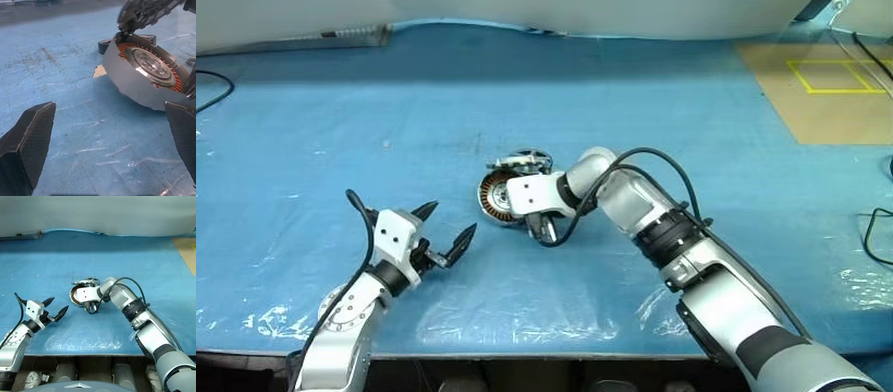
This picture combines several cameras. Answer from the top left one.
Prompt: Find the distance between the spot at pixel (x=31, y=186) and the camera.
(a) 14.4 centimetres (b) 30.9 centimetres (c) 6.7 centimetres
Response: (c)

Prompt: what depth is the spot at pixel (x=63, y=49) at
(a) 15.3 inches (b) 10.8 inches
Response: (b)

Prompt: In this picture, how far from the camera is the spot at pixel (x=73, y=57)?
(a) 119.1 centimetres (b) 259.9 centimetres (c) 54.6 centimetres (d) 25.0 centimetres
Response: (d)

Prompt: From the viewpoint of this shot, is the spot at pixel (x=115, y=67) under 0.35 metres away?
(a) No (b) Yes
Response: (b)

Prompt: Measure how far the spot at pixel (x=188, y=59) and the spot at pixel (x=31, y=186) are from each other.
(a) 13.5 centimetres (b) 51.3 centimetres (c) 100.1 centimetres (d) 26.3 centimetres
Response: (d)

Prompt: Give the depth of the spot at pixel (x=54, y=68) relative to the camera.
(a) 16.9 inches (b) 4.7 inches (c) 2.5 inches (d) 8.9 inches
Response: (d)

